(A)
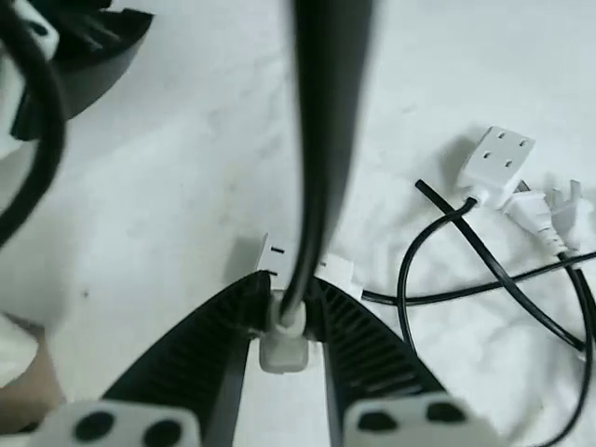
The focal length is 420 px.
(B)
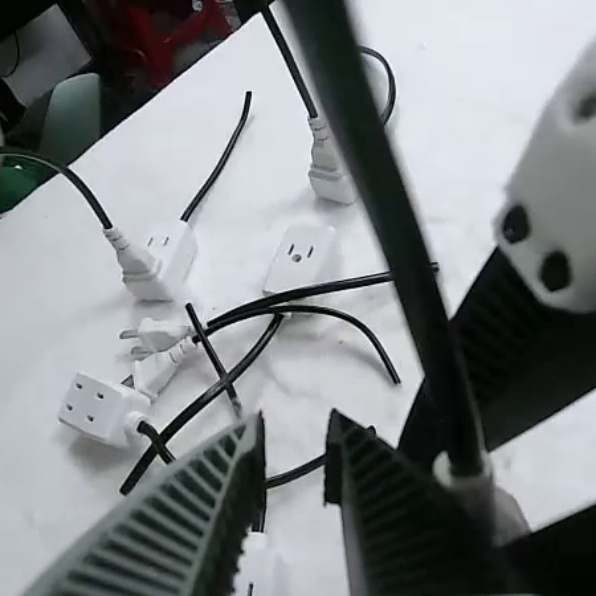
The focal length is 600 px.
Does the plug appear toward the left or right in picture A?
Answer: Right.
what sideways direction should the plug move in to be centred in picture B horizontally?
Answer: Right.
